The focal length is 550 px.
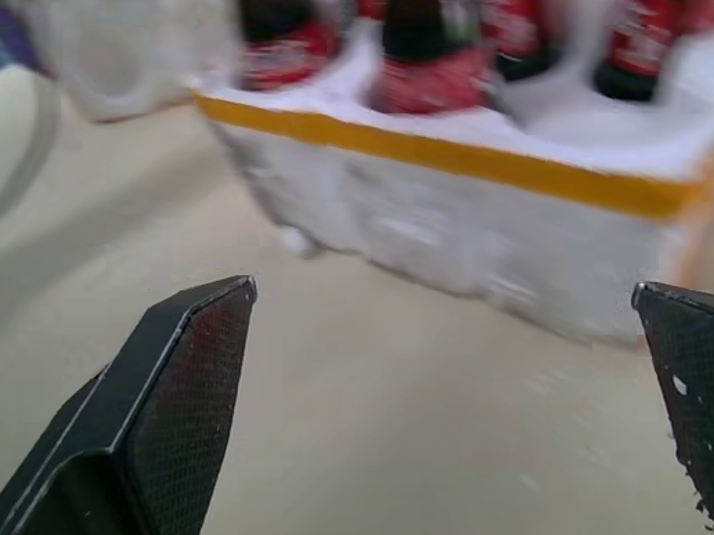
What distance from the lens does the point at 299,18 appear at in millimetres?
270

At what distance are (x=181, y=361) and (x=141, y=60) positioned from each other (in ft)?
1.586

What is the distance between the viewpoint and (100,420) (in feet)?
0.198

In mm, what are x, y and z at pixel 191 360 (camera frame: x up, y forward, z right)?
(-12, 73, -22)

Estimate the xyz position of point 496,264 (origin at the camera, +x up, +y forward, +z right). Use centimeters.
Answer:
(0.1, 23.8, 6.1)

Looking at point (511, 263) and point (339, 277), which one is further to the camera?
point (339, 277)

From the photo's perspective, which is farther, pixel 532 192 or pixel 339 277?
pixel 339 277

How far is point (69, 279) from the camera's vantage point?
37.7 cm

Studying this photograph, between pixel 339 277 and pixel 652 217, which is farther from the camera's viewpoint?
pixel 339 277

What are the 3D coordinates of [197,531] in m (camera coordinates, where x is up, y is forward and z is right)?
(-0.035, 0.072, -0.021)

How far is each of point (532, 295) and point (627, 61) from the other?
109 millimetres

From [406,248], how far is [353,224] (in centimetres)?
3.2

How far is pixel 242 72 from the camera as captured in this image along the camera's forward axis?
0.920ft

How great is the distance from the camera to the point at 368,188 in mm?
253

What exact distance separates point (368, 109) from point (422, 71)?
0.027 m

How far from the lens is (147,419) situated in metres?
0.062

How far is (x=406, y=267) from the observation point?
0.284 meters

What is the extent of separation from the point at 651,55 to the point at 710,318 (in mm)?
193

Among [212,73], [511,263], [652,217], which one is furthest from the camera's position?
[212,73]

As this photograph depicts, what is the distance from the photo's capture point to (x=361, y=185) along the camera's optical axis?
25.4 centimetres

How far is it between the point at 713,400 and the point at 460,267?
180 mm

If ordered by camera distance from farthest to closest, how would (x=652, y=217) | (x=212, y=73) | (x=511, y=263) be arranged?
(x=212, y=73)
(x=511, y=263)
(x=652, y=217)

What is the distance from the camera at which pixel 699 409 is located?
0.260 feet
